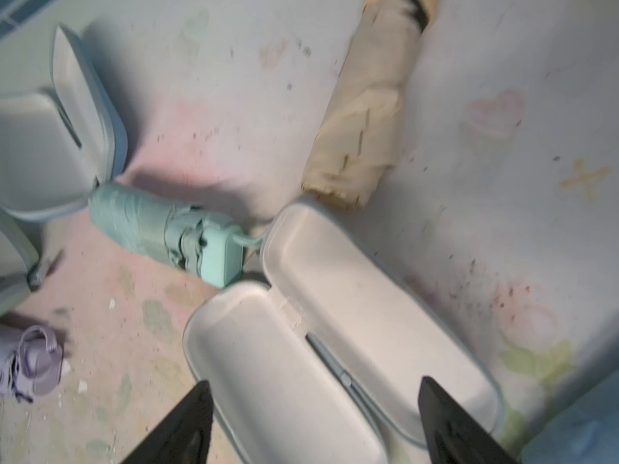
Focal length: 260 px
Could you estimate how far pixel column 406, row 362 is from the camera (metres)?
About 0.191 metres from the camera.
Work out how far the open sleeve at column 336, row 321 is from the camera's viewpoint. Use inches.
8.3 inches or so.
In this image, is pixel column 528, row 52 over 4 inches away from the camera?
Yes.
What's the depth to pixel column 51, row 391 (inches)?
The camera is 11.5 inches from pixel column 51, row 391.
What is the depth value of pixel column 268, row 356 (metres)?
It's 0.225 metres away.
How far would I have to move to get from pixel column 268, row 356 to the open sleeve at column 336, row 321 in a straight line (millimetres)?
Approximately 69 millimetres.
